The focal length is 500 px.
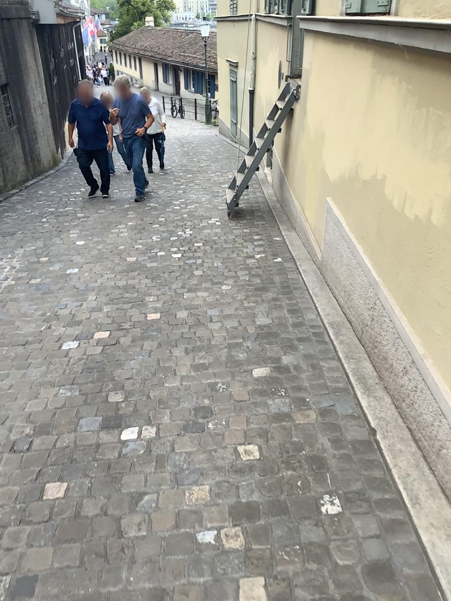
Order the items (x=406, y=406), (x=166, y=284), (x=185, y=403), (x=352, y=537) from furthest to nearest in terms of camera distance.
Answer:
(x=166, y=284) → (x=185, y=403) → (x=406, y=406) → (x=352, y=537)

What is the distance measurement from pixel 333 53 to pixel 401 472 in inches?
108

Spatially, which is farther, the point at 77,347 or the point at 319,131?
the point at 319,131

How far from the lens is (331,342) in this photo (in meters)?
2.89

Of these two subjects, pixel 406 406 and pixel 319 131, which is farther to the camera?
pixel 319 131

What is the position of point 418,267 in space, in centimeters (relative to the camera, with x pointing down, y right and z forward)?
(-11, 77, 200)

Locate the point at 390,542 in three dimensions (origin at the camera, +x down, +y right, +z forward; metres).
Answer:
(0.81, 0.54, 1.64)

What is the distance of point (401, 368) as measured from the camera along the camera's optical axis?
6.70 feet

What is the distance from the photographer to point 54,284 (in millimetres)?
4020

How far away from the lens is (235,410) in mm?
2367

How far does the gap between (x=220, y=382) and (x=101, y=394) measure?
0.61 m

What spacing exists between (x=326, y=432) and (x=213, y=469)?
53 cm

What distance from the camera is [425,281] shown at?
6.39ft

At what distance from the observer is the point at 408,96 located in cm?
205

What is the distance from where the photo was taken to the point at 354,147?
2.88 m

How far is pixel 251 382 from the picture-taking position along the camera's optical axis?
8.45ft

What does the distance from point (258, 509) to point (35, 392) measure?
1379 mm

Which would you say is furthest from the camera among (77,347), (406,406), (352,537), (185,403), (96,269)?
(96,269)

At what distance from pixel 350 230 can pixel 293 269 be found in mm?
1148

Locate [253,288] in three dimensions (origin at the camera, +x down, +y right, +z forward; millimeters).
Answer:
(-39, 218, 3742)

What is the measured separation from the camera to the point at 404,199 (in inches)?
83.3

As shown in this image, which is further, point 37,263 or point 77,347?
point 37,263

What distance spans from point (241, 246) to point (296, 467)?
299 centimetres
